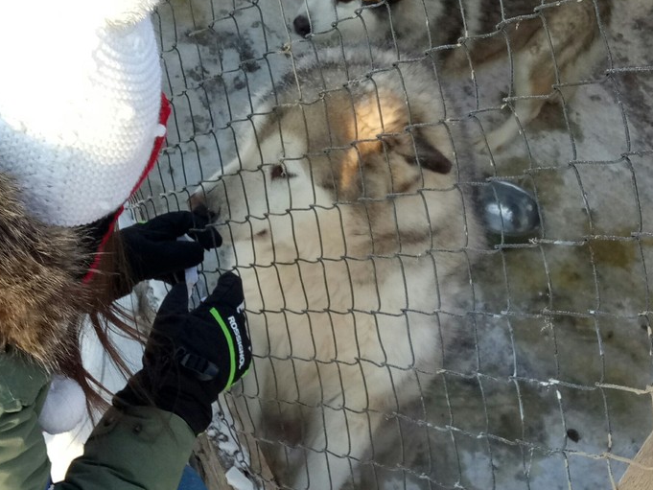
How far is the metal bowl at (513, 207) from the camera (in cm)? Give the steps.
Endpoints: (494, 177), (494, 246)
Real size ≈ 28.7 cm
Size in pixels = 246 - 177 = 69 px
Focal length ≈ 920 px
Depth = focal length * real size / size in pixels = 920 * 28.7 / 69 = 382.7 cm
